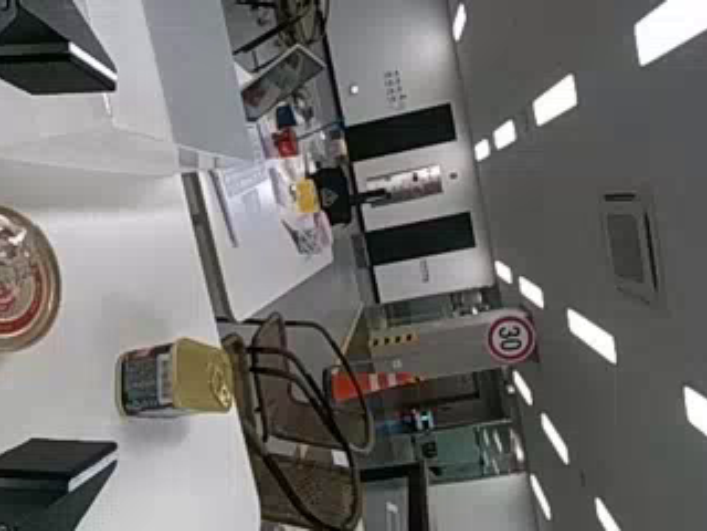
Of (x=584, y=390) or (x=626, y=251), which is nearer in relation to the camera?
(x=626, y=251)

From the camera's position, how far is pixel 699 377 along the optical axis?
9.678 feet

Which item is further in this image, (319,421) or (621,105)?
(621,105)

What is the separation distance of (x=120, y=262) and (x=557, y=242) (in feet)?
16.303

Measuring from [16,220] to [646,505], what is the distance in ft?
15.921

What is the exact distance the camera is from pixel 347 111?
7.607 metres

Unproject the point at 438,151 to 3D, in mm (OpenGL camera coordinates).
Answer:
(1333, 1792, -7558)

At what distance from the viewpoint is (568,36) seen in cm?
390.6

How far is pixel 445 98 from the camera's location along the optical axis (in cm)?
742.7

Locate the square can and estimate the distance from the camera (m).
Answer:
(199, 375), 0.385 m

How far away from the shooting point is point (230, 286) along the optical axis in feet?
2.857

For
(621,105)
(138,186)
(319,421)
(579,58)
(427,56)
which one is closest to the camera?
(138,186)

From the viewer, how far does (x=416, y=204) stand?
25.044 feet

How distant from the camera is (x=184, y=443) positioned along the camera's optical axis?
43.2cm

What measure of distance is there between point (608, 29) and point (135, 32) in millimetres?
3733

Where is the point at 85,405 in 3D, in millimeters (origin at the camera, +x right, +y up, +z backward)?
(-181, -95, -319)

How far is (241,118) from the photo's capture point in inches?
19.83

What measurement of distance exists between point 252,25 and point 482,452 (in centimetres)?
656.3
